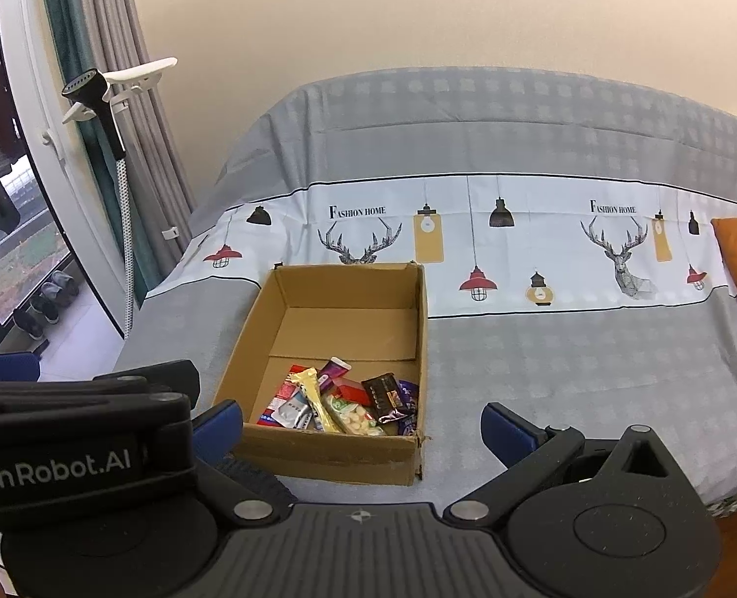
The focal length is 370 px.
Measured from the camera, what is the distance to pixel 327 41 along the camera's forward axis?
79.0 cm

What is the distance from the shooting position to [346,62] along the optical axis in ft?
2.692

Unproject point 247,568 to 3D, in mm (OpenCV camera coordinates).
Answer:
(-17, 39, 40)

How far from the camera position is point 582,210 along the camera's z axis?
73.3cm

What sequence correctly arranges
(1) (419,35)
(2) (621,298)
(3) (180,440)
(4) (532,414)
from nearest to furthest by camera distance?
(3) (180,440) < (4) (532,414) < (2) (621,298) < (1) (419,35)

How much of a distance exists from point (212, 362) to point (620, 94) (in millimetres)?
1054

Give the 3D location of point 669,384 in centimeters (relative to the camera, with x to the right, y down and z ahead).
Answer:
(56.0, 14.8, 50.0)

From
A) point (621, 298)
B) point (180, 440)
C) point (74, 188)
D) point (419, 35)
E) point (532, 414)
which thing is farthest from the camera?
point (74, 188)

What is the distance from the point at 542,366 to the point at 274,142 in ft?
2.519

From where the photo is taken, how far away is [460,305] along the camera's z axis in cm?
73.1

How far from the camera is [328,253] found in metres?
0.810

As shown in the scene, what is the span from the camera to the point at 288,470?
1.572 feet

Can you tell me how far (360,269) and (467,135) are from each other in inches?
15.95

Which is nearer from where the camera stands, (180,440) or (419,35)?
(180,440)

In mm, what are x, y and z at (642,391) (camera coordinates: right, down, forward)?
(488, 156, 506)

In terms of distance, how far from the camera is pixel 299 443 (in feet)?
1.423

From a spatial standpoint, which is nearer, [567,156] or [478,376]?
[478,376]

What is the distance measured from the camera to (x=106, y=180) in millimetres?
818

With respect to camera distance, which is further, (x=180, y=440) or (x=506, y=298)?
(x=506, y=298)

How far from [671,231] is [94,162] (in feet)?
5.161

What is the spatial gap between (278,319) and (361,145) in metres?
0.431

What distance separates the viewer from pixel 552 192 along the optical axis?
29.16 inches

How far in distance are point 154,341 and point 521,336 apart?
644mm
